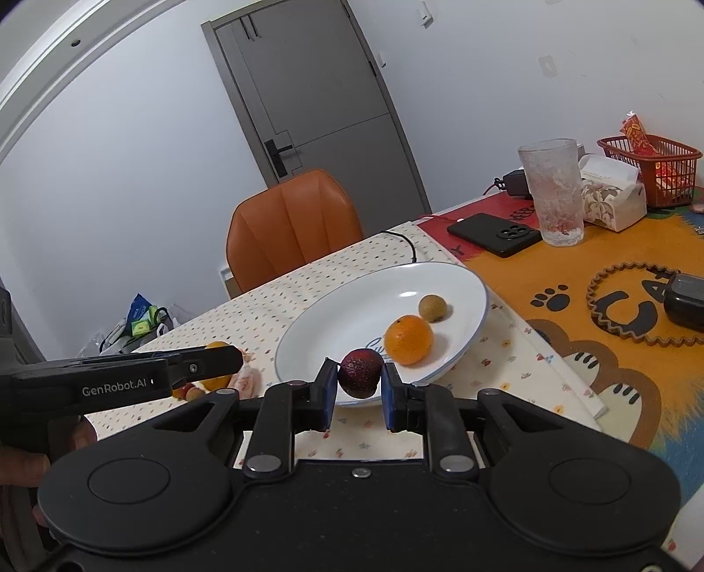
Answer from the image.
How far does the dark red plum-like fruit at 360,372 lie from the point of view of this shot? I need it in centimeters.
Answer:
The dark red plum-like fruit at 360,372 sits about 13.4 cm away.
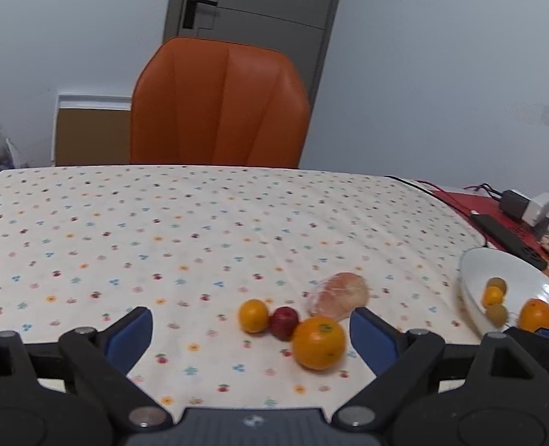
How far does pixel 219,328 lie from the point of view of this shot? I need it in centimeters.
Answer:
Pixel 219,328 sits about 25.3 cm away.
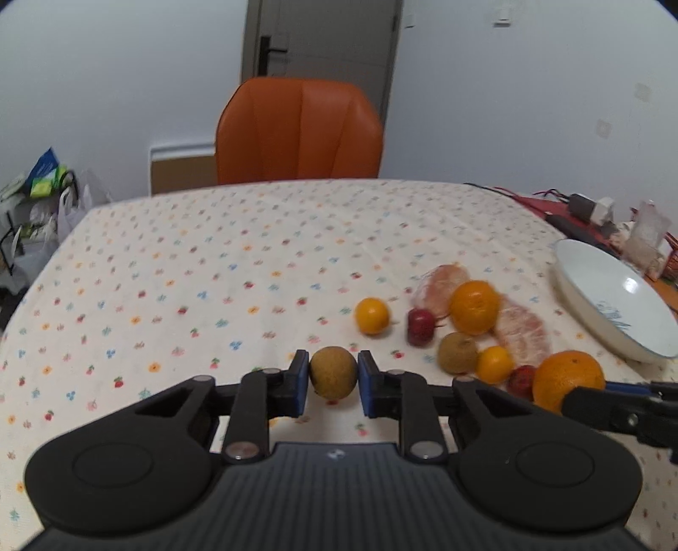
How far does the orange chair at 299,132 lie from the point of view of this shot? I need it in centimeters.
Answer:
The orange chair at 299,132 sits about 85.3 cm away.
